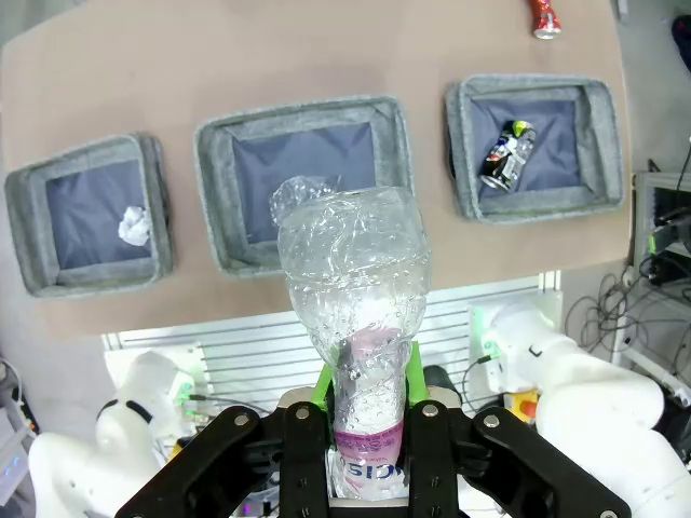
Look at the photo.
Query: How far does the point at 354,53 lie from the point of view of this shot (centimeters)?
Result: 53 centimeters.
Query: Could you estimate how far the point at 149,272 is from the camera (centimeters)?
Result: 58 centimeters.
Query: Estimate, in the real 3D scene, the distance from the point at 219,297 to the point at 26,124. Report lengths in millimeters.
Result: 495 millimeters.
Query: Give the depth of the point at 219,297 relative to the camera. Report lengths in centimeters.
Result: 62 centimeters.
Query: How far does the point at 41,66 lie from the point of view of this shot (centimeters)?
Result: 47 centimeters.
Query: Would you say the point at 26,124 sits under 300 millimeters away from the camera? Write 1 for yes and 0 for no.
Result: 0
